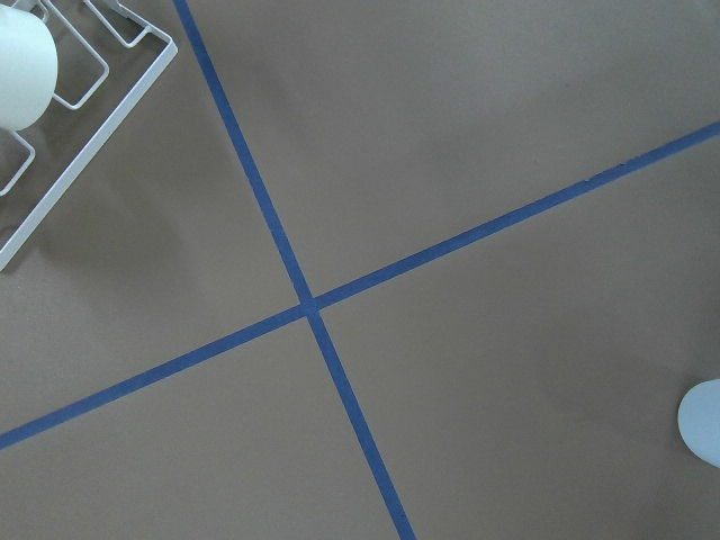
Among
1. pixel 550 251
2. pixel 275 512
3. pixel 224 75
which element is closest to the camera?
pixel 275 512

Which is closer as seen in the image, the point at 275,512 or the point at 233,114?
the point at 275,512

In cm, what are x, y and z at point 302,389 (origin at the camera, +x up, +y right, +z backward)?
(-8.5, -4.3, -37.9)

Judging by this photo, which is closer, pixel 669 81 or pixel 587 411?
pixel 587 411

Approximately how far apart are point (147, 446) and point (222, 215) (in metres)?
0.18

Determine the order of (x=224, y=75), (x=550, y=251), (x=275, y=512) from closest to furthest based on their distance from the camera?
(x=275, y=512), (x=550, y=251), (x=224, y=75)

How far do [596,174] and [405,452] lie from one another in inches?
10.10

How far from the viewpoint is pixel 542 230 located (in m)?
0.40

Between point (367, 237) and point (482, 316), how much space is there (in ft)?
0.34

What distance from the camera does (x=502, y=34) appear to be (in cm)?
42.8

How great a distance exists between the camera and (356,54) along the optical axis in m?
0.42

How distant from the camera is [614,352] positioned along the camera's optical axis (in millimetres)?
383

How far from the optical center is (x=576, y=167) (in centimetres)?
40.8

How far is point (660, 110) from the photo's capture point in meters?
0.42

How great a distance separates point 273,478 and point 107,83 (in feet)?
1.09

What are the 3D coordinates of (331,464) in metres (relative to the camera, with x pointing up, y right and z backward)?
(-0.135, -0.021, -0.370)

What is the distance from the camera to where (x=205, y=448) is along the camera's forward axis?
373 mm

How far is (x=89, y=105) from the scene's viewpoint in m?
0.41

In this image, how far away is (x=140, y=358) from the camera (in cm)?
38.4

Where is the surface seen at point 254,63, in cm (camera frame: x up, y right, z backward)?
(17.0, -8.6, -42.4)

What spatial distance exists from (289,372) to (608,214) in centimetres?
26.9

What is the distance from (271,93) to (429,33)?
13.8cm

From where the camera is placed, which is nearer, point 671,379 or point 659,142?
point 671,379
